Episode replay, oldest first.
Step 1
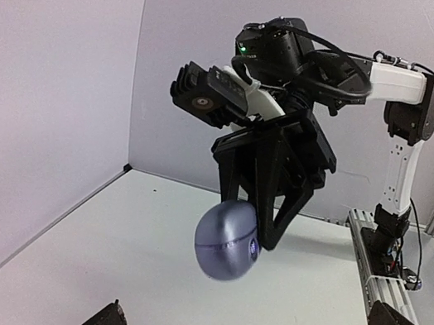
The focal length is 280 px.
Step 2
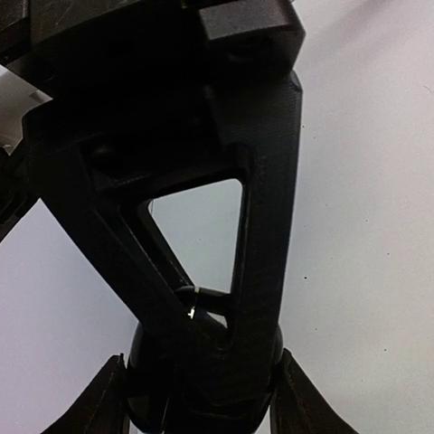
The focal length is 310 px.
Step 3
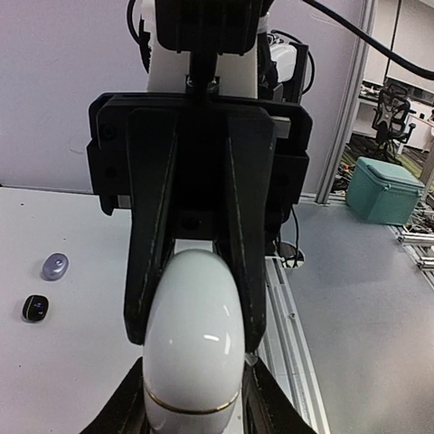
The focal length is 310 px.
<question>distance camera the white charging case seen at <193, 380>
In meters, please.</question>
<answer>about 0.051 m</answer>
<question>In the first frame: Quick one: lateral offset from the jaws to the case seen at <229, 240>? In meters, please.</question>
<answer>left: 0.012 m</answer>
